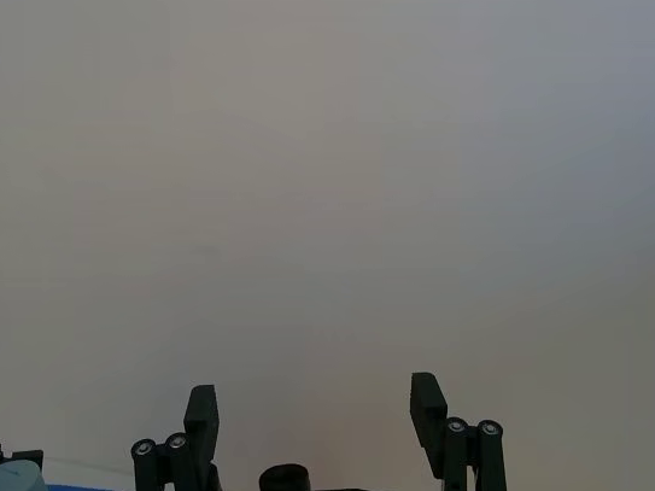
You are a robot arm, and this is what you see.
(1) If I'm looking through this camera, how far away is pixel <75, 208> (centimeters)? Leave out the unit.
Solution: 62.7
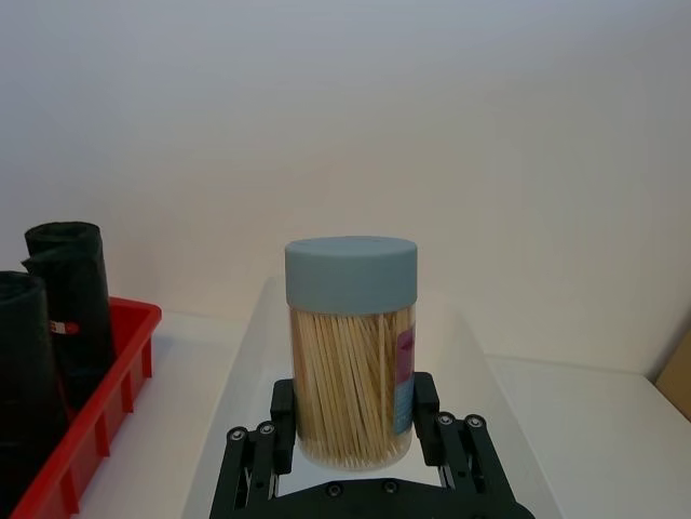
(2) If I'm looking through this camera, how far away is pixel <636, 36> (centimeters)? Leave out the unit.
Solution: 38.7
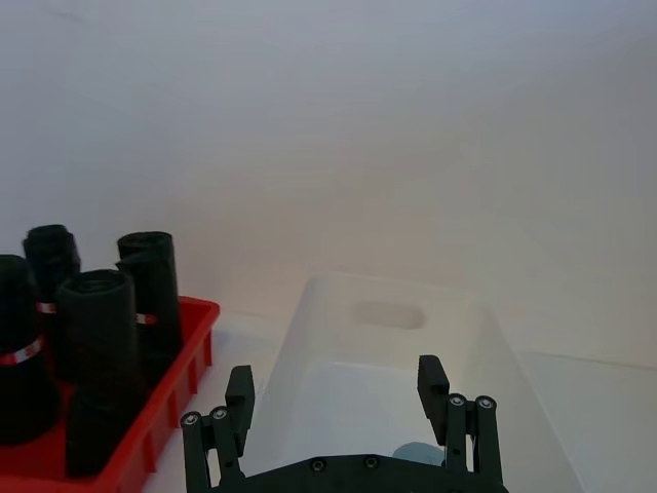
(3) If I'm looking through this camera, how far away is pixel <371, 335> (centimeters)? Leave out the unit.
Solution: 46.0
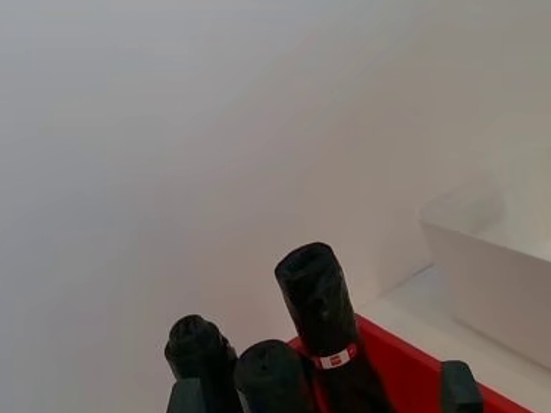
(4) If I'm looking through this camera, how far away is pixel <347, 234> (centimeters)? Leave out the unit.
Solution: 59.3
